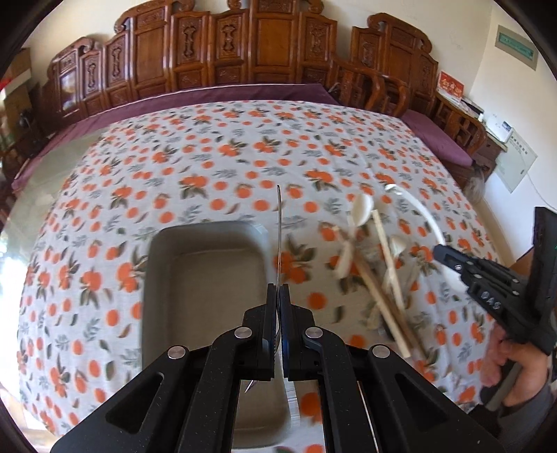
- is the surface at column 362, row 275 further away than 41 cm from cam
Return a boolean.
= False
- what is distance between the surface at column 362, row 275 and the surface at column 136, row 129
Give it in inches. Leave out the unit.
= 24.0
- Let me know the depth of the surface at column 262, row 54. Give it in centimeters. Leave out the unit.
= 83.9
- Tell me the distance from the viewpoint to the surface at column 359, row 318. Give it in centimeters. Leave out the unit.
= 21.8
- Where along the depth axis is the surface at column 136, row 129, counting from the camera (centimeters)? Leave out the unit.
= 42.4
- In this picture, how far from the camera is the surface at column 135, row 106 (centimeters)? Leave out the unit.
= 79.1
